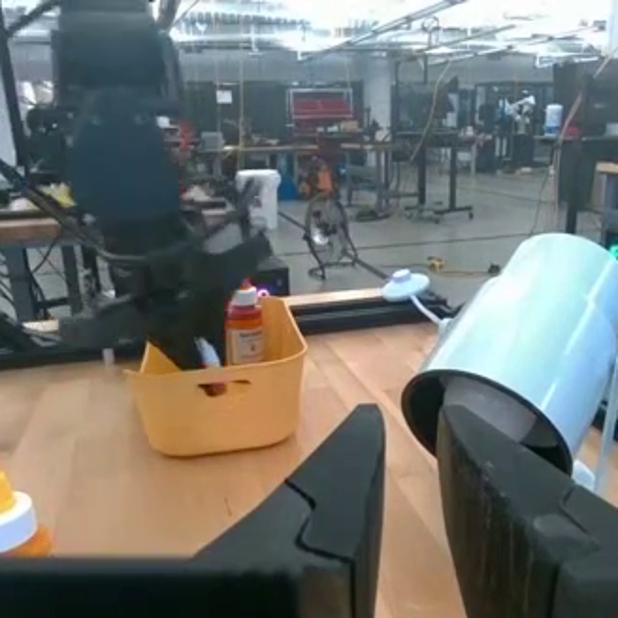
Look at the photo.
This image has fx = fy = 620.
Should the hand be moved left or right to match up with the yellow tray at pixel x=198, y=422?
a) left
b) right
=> a
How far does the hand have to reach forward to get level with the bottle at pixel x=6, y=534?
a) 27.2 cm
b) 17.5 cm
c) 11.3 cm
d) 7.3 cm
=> c
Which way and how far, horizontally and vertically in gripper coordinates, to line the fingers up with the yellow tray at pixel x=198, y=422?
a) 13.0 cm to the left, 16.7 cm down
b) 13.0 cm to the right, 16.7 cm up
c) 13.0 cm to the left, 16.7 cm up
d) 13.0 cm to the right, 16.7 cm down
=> a
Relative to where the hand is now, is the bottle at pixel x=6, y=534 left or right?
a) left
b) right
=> a
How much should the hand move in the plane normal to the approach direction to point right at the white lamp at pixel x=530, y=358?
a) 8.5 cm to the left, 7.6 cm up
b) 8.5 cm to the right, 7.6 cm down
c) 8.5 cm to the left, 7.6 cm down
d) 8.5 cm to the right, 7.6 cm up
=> b
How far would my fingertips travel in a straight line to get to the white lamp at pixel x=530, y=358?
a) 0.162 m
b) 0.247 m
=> b
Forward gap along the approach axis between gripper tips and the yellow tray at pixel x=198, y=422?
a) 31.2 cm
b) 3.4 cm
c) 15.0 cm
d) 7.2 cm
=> a
